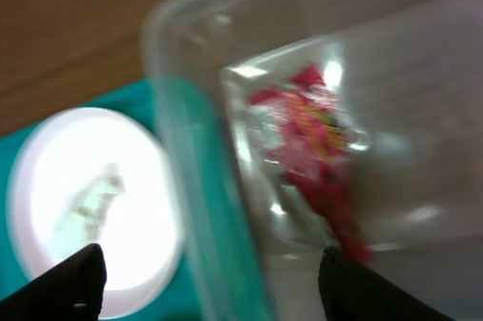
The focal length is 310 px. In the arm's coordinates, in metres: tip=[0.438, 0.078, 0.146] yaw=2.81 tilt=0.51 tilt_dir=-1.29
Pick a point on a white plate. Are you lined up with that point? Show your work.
White plate: pixel (142, 222)
Where the gripper would land: (271, 192)
Gap right in the image ≈ -0.111 m
Gap up in the image ≈ -0.032 m
Image right, in the arm's axes = (cos(yaw), sin(yaw)) = (cos(2.81), sin(2.81)) = (-0.946, 0.326)
Image up, in the arm's axes = (-sin(yaw), cos(yaw)) = (-0.326, -0.946)
Move = gap right * image right + gap up * image up = -0.111 * (-0.946, 0.326) + (-0.032) * (-0.326, -0.946) = (0.115, -0.006) m
Target = tip + move = (0.438, 0.078) + (0.115, -0.006) = (0.553, 0.072) m
Length of the move = sqrt(0.115^2 + (-0.006)^2) = 0.115 m
Lined up (within 0.02 m)? 0.115 >= 0.02, so no
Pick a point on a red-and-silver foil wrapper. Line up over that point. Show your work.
Red-and-silver foil wrapper: pixel (318, 151)
Where the gripper would land: (271, 192)
Gap right in the image ≈ 0.034 m
Gap up in the image ≈ 0.033 m
Image right, in the arm's axes = (cos(yaw), sin(yaw)) = (cos(2.81), sin(2.81)) = (-0.946, 0.326)
Image up, in the arm's axes = (-sin(yaw), cos(yaw)) = (-0.326, -0.946)
Move = gap right * image right + gap up * image up = 0.034 * (-0.946, 0.326) + 0.033 * (-0.326, -0.946) = (-0.043, -0.020) m
Target = tip + move = (0.438, 0.078) + (-0.043, -0.020) = (0.395, 0.058) m
Length of the move = sqrt((-0.043)^2 + (-0.020)^2) = 0.047 m
Lined up to begin with (within 0.02 m)? 0.047 >= 0.02, so no
